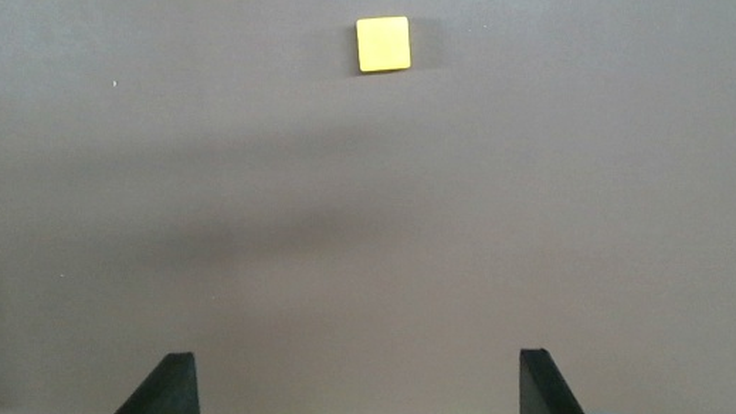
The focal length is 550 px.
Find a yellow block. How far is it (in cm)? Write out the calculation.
Location: (383, 37)
Endpoints: (381, 17), (385, 69)
Size in pixels = √((385 − 381)² + (69 − 17)²) = 52 px
Physical size ≈ 5.1 cm
Distance from the camera = focal length × physical size / size in pixels = 550 × 5.1 / 52 = 53.9 cm
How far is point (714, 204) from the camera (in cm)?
61.6
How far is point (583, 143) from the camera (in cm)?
60.3
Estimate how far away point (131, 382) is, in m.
0.669
